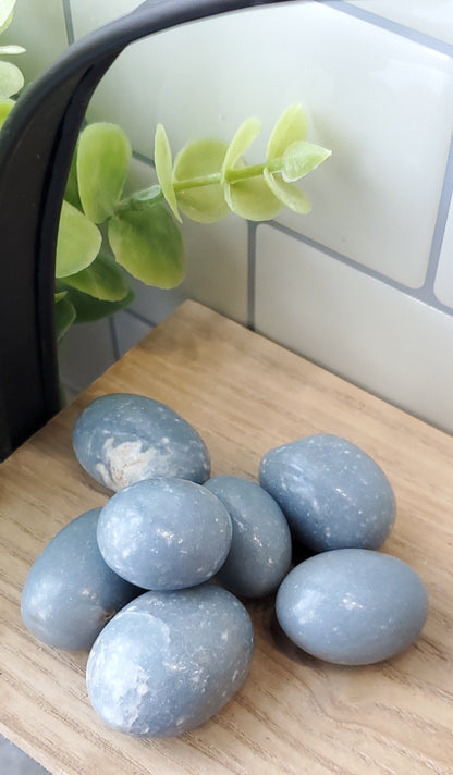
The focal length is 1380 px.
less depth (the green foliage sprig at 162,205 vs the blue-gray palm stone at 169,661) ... The blue-gray palm stone
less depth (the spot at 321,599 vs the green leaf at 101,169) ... The spot at 321,599
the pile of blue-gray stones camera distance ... 47 centimetres
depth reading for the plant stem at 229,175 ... 53 centimetres
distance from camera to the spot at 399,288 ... 55 centimetres
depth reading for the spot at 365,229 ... 54 centimetres
